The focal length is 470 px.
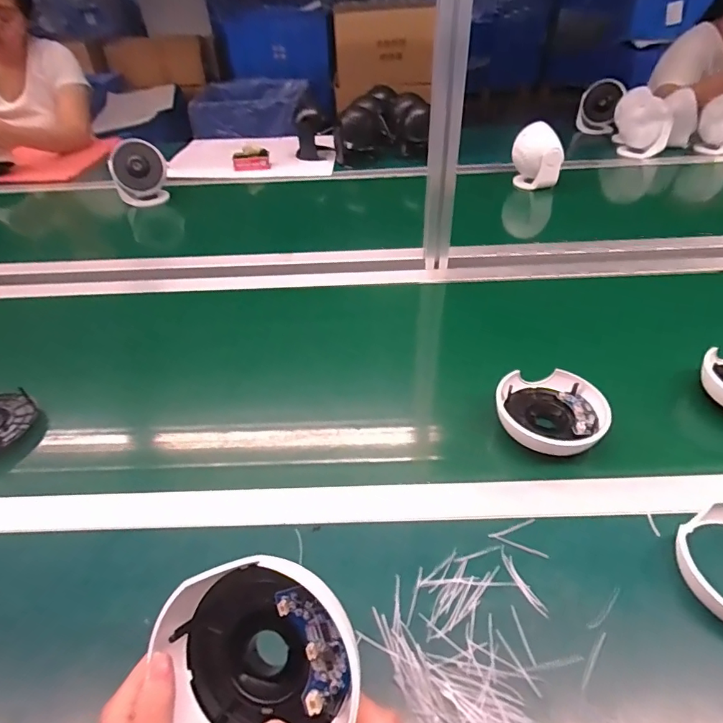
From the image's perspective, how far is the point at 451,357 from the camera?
110.0cm

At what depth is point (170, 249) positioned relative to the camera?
4.242 feet

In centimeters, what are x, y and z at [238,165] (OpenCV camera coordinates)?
(-34.6, -55.3, 131.4)

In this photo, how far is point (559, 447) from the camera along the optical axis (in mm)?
495

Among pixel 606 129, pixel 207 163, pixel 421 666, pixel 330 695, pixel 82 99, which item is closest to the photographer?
pixel 330 695

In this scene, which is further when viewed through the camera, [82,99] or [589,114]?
[82,99]

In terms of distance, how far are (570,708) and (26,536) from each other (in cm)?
48.9

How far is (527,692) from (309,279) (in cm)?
85.2

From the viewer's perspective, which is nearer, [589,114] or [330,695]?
[330,695]

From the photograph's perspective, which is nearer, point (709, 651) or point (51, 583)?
point (709, 651)

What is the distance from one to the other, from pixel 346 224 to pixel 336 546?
1.196m

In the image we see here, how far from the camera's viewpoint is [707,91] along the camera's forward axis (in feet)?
4.702

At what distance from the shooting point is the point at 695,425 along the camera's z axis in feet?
1.983

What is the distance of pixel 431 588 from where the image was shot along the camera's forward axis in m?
0.404

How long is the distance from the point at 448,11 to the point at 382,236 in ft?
2.890

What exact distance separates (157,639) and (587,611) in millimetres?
330

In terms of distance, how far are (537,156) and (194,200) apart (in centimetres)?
88.5

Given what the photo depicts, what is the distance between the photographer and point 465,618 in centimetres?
38.5

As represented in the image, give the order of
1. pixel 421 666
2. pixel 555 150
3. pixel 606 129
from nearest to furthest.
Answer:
pixel 421 666 → pixel 555 150 → pixel 606 129

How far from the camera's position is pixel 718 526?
1.422 ft

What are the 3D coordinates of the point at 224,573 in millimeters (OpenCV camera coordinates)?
(-83, 128, 281)

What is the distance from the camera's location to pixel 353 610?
1.266ft

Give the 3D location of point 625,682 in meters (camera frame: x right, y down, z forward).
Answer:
(0.199, 0.242, 0.352)
